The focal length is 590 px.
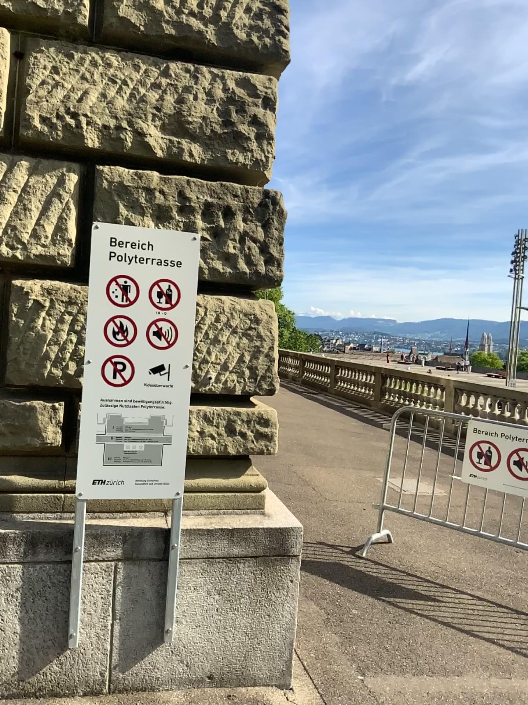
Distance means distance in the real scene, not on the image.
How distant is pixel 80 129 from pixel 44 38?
0.42 metres

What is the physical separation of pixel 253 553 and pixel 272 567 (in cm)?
11

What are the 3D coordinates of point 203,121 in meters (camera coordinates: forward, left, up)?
(2.58, 0.26, 0.98)

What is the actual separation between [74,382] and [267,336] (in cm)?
90

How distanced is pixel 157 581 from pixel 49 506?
55cm

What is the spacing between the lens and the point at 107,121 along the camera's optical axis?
8.20 ft

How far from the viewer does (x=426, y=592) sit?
3.77m

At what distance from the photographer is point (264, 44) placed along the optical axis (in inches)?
104

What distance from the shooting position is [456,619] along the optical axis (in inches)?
135

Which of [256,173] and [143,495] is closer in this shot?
[143,495]

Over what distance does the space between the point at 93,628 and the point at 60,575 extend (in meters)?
0.26

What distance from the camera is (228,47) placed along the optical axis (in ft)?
8.59

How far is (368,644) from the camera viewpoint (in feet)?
10.0

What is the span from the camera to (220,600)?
255 cm

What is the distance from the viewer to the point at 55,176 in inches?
97.1

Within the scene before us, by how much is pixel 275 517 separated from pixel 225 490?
26 centimetres

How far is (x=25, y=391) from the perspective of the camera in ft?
8.18

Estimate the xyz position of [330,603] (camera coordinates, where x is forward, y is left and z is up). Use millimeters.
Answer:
(3469, -396, -1525)

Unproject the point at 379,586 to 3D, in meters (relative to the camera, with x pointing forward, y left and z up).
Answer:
(3.79, -0.75, -1.56)
